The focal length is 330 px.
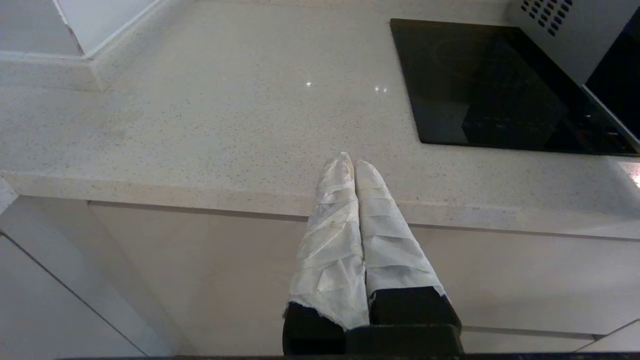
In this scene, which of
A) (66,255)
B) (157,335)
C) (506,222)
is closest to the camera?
(506,222)

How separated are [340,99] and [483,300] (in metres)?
0.410

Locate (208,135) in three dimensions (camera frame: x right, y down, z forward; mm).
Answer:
(-150, -66, 437)

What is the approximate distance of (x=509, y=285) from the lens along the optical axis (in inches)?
19.67

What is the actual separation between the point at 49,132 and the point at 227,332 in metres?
0.555

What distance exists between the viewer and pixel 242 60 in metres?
0.576

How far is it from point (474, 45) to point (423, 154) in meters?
0.354

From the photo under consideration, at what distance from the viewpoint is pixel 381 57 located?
59.2cm

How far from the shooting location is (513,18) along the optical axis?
718mm

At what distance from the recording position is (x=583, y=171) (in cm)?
40.1

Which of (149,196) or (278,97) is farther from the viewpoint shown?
(278,97)

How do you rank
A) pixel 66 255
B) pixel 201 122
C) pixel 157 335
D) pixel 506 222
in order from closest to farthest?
1. pixel 506 222
2. pixel 201 122
3. pixel 66 255
4. pixel 157 335

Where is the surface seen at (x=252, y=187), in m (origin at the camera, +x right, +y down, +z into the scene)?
(-0.079, 0.003, 0.378)

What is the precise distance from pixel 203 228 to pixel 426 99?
15.14 inches

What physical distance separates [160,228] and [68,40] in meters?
0.302

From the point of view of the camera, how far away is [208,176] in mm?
390

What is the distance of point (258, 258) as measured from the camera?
1.660 feet

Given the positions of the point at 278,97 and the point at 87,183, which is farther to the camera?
the point at 278,97

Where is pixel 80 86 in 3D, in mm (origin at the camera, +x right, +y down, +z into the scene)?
(-374, -154, 503)

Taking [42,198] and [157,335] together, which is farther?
[157,335]

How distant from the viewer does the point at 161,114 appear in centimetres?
46.6

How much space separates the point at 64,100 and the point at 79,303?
1.377 feet

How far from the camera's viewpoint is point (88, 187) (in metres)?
0.404
